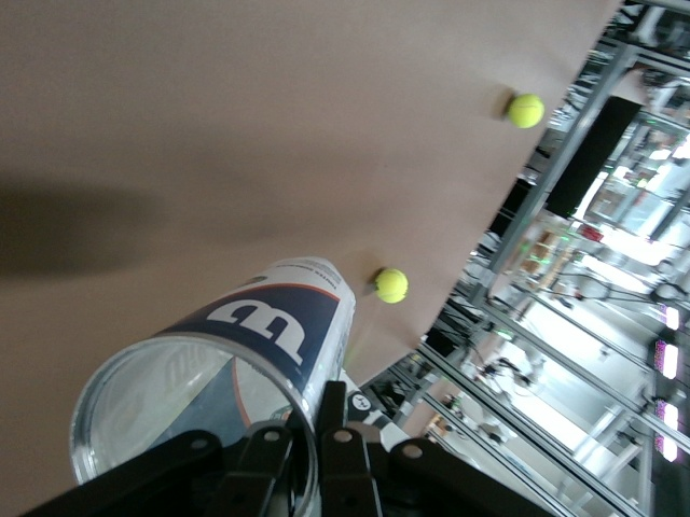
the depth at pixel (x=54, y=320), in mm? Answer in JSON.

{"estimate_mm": 353}

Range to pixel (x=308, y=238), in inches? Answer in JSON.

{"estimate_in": 22.8}

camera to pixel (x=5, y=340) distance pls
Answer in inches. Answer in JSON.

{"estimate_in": 13.0}

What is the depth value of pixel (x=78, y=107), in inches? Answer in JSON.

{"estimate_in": 11.0}

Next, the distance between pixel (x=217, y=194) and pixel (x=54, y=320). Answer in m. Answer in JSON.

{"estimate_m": 0.179}

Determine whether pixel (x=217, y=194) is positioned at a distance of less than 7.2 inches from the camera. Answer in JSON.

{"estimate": false}

